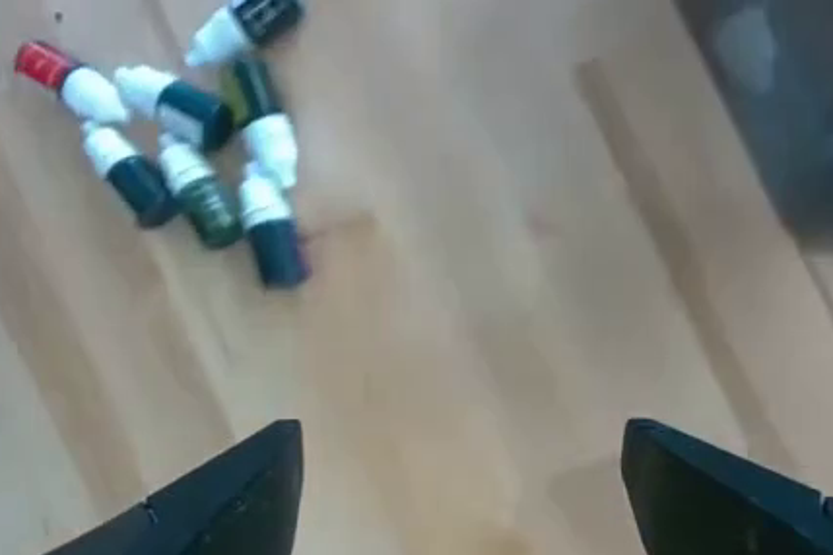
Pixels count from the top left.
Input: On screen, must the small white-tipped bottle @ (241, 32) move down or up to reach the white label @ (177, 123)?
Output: down
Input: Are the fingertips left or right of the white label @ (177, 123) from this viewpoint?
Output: right
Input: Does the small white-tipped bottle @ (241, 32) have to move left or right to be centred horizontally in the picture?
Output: right
